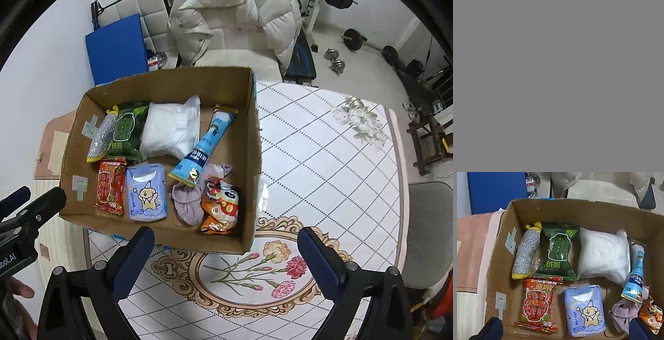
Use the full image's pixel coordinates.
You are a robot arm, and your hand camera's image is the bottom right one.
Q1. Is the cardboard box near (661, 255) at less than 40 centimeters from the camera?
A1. Yes.

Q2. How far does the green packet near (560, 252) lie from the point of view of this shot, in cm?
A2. The green packet near (560, 252) sits about 29.8 centimeters away.

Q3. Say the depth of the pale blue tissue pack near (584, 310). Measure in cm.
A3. It's roughly 27.4 centimeters from the lens.

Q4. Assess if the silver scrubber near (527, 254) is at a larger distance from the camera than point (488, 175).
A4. No.

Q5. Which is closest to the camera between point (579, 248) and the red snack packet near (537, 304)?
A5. The red snack packet near (537, 304) sits closer.

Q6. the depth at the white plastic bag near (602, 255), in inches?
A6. Around 11.4 inches.

